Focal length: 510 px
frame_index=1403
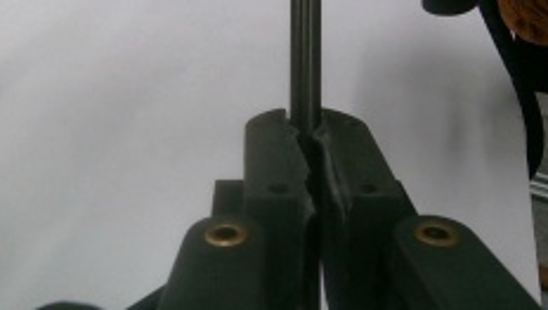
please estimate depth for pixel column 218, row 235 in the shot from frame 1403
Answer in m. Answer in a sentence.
Seen from the camera, pixel column 218, row 235 in the shot from frame 1403 lies at a depth of 0.071 meters.
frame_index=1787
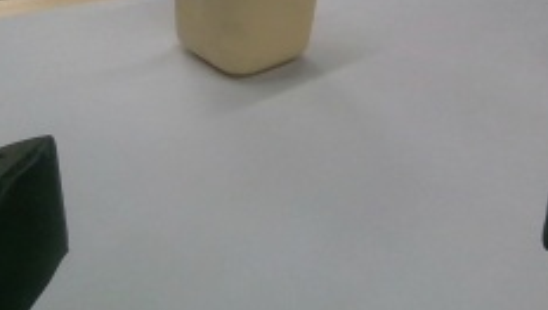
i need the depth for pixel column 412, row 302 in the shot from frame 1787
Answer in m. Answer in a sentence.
Relative to the camera, pixel column 412, row 302 in the shot from frame 1787 sits at a depth of 0.220 meters.
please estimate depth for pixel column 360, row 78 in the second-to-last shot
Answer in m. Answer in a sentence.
Measured from the camera, pixel column 360, row 78 in the second-to-last shot is 0.344 meters away.
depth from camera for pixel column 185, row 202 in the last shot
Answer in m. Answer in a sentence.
The distance between the camera and pixel column 185, row 202 in the last shot comes out to 0.253 meters.
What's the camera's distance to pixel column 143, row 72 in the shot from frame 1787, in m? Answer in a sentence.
From where the picture was taken, pixel column 143, row 72 in the shot from frame 1787 is about 0.351 meters away.
